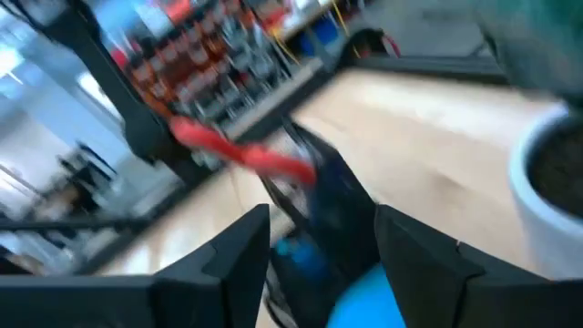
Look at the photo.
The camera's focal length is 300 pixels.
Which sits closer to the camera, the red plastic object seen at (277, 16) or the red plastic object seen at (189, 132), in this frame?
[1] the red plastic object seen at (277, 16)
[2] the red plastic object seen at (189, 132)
[2] the red plastic object seen at (189, 132)
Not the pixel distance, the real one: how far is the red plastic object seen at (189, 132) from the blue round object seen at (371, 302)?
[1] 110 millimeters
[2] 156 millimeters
[2] 156 millimeters
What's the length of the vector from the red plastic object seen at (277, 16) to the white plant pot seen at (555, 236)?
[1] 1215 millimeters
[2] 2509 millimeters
[2] 2509 millimeters
